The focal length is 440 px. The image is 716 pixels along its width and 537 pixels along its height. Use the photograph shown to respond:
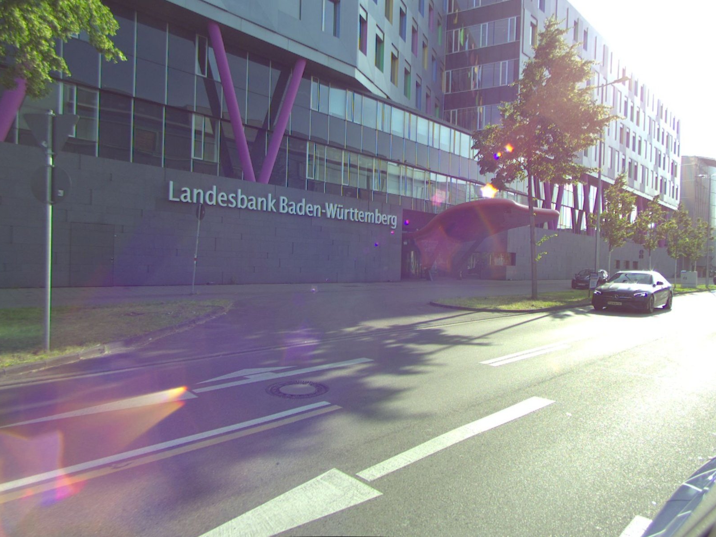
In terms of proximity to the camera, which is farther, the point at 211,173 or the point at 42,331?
the point at 211,173

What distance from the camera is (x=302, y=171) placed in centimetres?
2519

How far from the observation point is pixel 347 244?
85.2ft

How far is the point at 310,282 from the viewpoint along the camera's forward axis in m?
24.0

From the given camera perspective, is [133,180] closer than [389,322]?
No

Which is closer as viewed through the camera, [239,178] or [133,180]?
[133,180]

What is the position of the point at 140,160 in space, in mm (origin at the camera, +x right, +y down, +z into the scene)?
(-9682, -4634, 19341)

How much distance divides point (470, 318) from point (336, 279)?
545 inches

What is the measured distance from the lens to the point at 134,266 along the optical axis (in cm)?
1789

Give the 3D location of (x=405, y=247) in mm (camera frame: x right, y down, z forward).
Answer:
(3674, -1571, 34856)

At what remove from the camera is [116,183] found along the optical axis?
17250 mm

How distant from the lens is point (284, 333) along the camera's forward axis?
9.11 meters

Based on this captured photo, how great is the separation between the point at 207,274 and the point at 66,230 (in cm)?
586

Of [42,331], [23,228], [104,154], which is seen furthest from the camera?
[104,154]

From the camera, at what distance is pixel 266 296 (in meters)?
16.4

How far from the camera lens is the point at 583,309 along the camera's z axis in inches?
635

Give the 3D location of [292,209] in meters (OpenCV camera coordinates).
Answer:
(-3.43, -2.97, 23.14)

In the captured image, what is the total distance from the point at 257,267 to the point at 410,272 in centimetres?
1575

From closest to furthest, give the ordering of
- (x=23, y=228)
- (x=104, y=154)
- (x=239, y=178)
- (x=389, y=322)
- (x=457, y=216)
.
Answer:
(x=389, y=322), (x=23, y=228), (x=104, y=154), (x=239, y=178), (x=457, y=216)

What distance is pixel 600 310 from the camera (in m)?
15.9

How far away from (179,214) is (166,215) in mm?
536

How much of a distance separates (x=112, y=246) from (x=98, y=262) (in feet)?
2.57

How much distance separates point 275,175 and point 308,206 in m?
2.42
